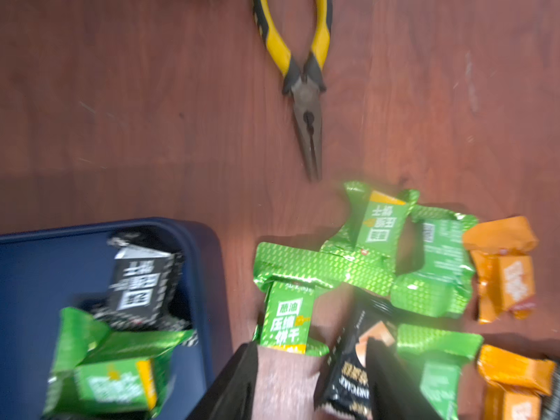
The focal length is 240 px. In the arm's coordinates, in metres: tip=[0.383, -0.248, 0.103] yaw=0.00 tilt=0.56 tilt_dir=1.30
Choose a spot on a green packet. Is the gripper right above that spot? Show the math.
Green packet: at (110, 369)
Going straight down, the gripper lands at: (297, 296)
Offset right in the picture ≈ -0.113 m
Offset up in the picture ≈ -0.034 m
Picture right, in the arm's axes = (cos(yaw), sin(yaw)) = (cos(0.00), sin(0.00)) = (1.000, 0.000)
Picture up, in the arm's axes = (-sin(yaw), cos(yaw)) = (0.000, 1.000)
Move = offset right × picture right + offset up × picture up = -0.113 × (1.000, 0.000) + (-0.034) × (0.000, 1.000) = (-0.113, -0.034) m
Target = tip + move = (0.383, -0.248) + (-0.113, -0.034) = (0.270, -0.282) m
Length of the move = √((-0.113)² + (-0.034)²) = 0.118 m
Lined up (within 0.02 m)? 0.118 ≥ 0.02, so no
